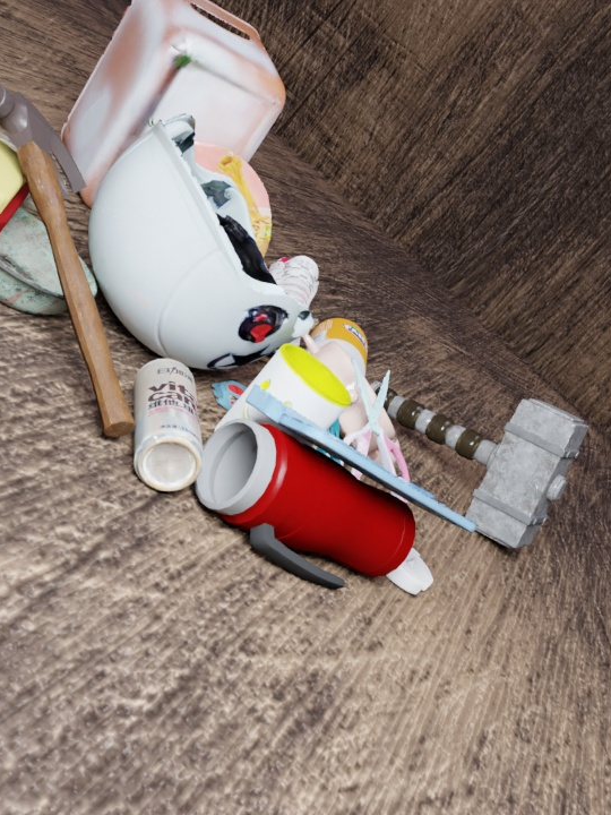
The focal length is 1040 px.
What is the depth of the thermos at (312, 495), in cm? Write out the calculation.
Opposite edges: (204, 448), (430, 583)
True size across the line of sight ~ 22.0 cm
Apparent size = sqrt((430 - 204)**2 + (583 - 448)**2) = 263 px
Depth = focal length * true size / apparent size = 1040 * 22.0 / 263 = 87.0 cm
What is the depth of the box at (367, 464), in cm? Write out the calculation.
Opposite edges: (248, 394), (469, 530)
True size across the line of sight ~ 22.1 cm
Apparent size = sqrt((469 - 248)**2 + (530 - 394)**2) = 259 px
Depth = focal length * true size / apparent size = 1040 * 22.1 / 259 = 88.7 cm
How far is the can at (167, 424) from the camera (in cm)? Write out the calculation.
Opposite edges: (166, 358), (165, 491)
True size across the line of sight ~ 10.8 cm
Apparent size = sqrt((166 - 165)**2 + (491 - 358)**2) = 133 px
Depth = focal length * true size / apparent size = 1040 * 10.8 / 133 = 84.5 cm
